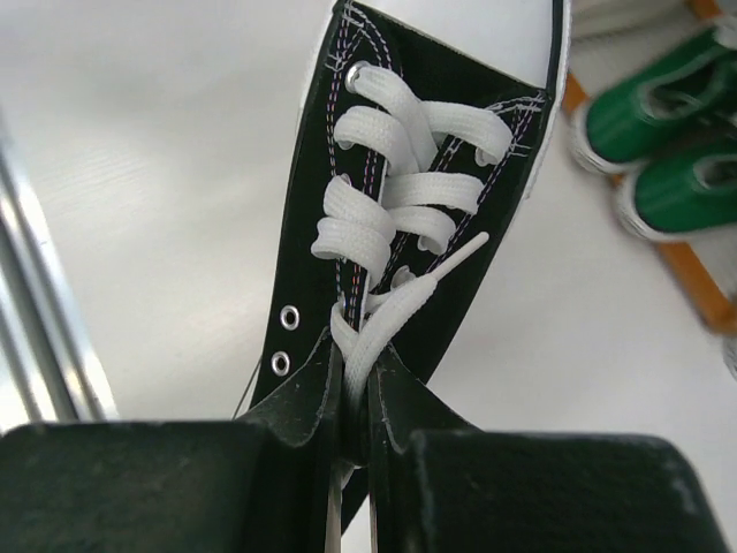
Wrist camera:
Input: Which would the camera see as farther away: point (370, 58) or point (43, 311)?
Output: Point (43, 311)
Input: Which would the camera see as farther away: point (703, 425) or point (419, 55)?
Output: Point (703, 425)
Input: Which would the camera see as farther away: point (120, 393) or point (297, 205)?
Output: Point (120, 393)
